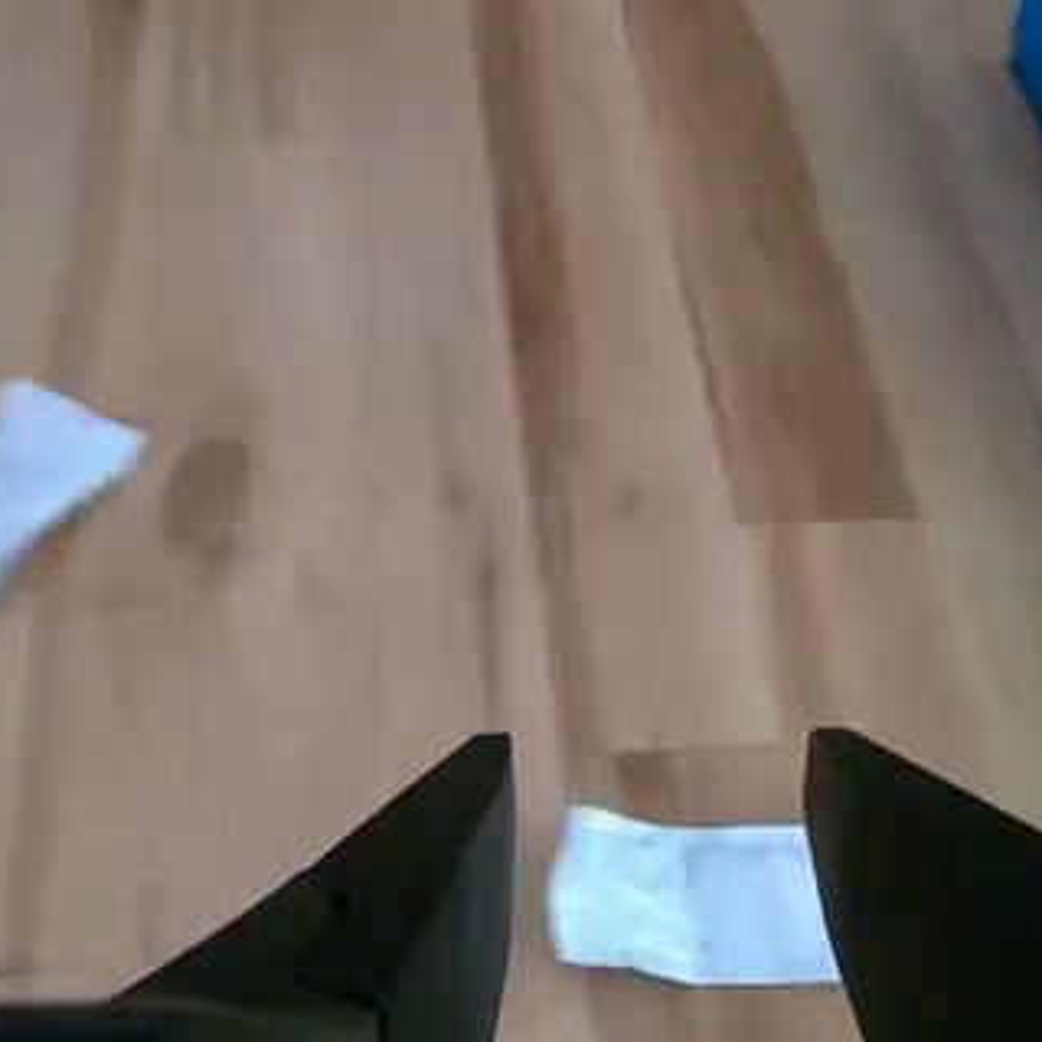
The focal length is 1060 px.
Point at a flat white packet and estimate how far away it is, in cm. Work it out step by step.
Location: (694, 899)
Edge pixels: (687, 985), (702, 829)
Size in the image = √((702 - 687)² + (985 - 829)²) = 157 px
Physical size ≈ 2.7 cm
Distance = focal length · physical size / size in the image = 1060 · 2.7 / 157 = 18.2 cm
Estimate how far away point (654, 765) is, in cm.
20.0
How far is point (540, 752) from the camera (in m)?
0.198
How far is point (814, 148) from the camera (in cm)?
29.3
